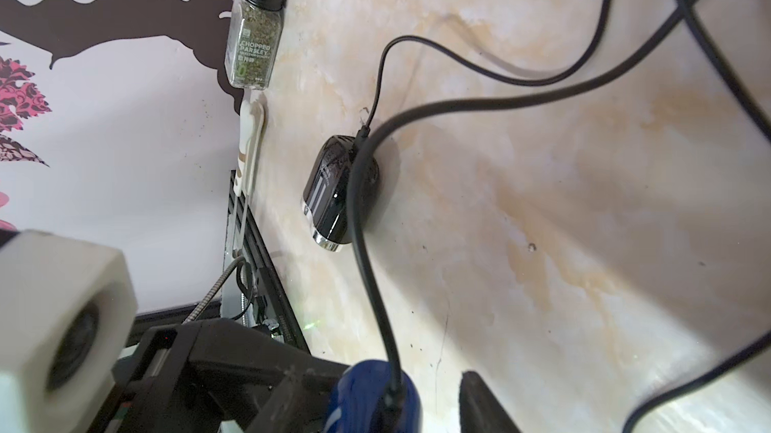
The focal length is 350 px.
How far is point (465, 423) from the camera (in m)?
0.091
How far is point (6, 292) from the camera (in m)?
0.065
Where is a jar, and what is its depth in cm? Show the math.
Position in the image: (258, 2)
Edge pixels: (229, 27), (280, 34)
Span in the image = √((280 − 229)² + (34 − 27)²) = 51 px
Real span ≈ 5.1 cm
Depth = focal length × real span / span in the image = 350 × 5.1 / 51 = 35.0 cm
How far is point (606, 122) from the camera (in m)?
0.119
